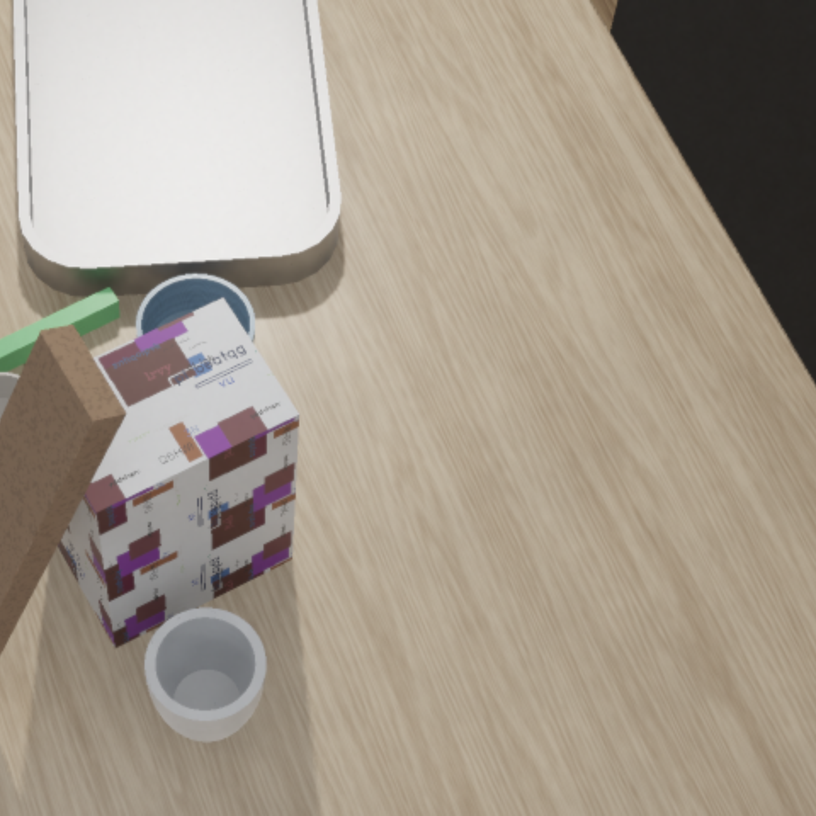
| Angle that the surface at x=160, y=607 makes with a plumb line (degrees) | 0 |
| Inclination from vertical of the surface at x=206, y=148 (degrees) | 90 |
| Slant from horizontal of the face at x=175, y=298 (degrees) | 87 |
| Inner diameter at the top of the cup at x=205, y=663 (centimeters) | 4.0 |
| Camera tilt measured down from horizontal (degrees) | 60 |
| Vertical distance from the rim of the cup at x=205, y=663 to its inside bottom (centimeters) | 4.0 |
